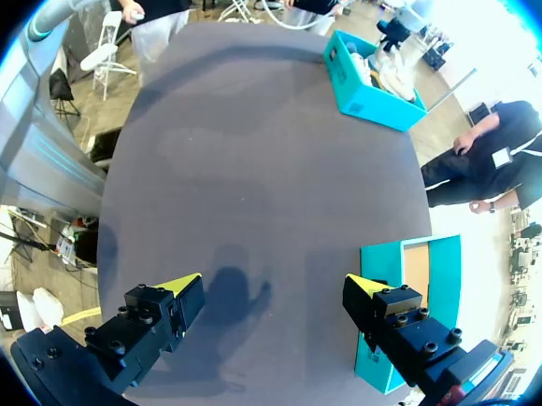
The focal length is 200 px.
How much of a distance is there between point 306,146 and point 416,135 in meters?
2.20

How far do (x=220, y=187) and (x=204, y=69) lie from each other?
425 millimetres

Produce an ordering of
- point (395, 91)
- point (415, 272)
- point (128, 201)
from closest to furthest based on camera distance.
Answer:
point (128, 201) → point (415, 272) → point (395, 91)

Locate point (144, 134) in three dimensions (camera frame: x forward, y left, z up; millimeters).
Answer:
(418, 334, 180)

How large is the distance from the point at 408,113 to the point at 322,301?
633 mm

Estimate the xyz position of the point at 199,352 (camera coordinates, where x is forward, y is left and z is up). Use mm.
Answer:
(316, 158, -324)

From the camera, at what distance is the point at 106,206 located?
35.5 cm

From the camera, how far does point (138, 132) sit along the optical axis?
41.7 centimetres

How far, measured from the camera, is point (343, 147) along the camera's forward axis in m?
0.51

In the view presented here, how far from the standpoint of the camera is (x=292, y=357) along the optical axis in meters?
0.34

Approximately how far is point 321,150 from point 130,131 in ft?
1.74

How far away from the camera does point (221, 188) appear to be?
1.379 ft

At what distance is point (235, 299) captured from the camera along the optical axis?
0.36 metres

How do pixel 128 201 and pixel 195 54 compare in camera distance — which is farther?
pixel 195 54

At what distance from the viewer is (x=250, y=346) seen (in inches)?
13.40

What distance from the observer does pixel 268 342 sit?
350mm

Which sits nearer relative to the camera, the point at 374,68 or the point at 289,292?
the point at 289,292

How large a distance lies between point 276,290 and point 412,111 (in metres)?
0.67

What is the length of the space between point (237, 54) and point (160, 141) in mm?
428

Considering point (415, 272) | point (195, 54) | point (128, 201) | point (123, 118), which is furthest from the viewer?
point (123, 118)

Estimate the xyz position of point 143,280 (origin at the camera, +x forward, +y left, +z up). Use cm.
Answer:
(33.6, 27.7, -16.6)

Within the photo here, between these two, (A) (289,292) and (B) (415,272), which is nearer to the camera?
(A) (289,292)

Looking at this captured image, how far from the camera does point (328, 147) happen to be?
1.636ft
